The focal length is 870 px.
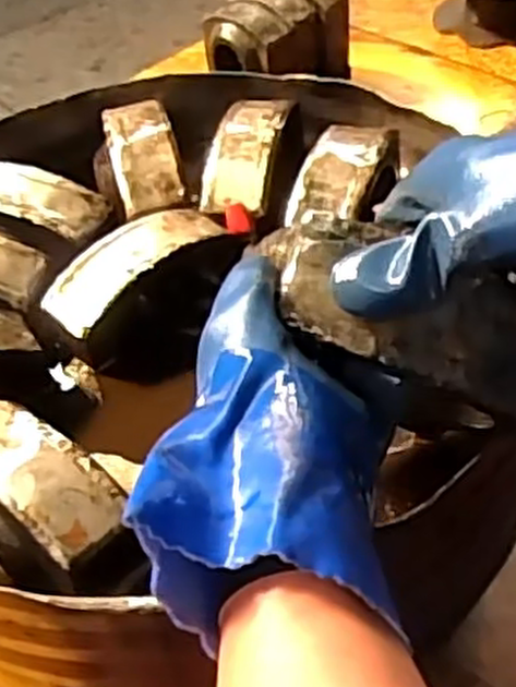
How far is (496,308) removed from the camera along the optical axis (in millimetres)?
417

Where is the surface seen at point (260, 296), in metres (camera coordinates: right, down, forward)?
(0.001, -0.021, 0.400)

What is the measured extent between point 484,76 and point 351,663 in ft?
4.53

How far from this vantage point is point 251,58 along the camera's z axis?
54.97 inches

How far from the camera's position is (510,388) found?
418 millimetres

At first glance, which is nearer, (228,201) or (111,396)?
(111,396)

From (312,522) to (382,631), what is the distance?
0.143 ft

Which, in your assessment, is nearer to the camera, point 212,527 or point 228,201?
point 212,527

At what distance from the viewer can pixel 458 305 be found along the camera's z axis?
1.346 feet

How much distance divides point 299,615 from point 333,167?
0.50 meters

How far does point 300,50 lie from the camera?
4.721 ft

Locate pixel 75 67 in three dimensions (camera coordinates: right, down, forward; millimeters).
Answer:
(-355, -533, 1727)

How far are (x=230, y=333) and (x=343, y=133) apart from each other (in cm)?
42.7

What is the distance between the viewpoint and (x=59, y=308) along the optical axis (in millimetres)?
677

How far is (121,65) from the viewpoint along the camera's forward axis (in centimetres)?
171.9

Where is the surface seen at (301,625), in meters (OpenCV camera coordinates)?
(0.014, 0.093, 0.280)

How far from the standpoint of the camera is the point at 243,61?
1.41m

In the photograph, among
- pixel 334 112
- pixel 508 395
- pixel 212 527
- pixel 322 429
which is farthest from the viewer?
pixel 334 112

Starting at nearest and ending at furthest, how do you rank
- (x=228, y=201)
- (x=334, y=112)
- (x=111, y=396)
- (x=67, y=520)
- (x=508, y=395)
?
(x=508, y=395)
(x=67, y=520)
(x=111, y=396)
(x=228, y=201)
(x=334, y=112)

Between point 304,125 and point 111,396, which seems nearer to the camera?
point 111,396

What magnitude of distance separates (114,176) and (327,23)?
77.9 cm

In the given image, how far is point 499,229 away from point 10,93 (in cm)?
149.8

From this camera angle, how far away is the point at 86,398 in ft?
2.15
